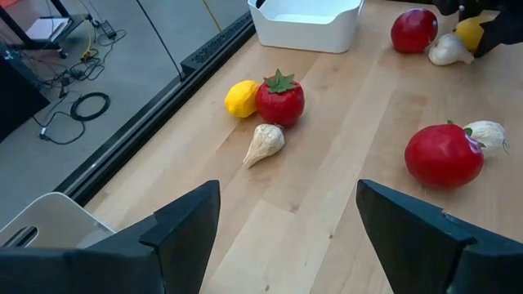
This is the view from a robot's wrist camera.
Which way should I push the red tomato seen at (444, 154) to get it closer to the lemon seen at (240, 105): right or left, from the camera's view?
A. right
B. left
B. left
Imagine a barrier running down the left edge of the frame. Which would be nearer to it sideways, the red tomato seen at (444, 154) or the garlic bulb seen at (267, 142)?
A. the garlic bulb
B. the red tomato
A. the garlic bulb
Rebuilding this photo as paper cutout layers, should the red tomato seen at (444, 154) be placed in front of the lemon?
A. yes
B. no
A. yes
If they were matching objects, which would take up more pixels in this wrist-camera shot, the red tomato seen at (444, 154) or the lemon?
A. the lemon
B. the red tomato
B. the red tomato
